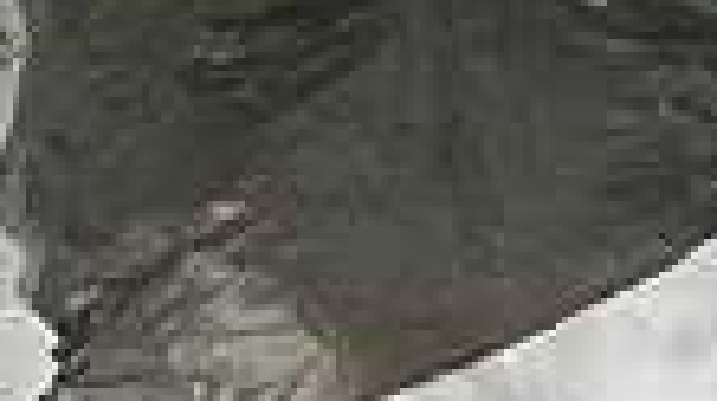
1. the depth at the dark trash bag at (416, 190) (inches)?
About 5.6 inches.
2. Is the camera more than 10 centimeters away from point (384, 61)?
Yes.
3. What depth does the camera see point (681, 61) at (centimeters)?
Roughly 14.8 centimeters.
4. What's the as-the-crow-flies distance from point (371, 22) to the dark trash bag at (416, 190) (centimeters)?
My estimate is 4.3 centimeters.
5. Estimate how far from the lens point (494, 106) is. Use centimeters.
14.3 centimeters.
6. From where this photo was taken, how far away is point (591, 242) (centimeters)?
The depth is 13.4 centimeters.
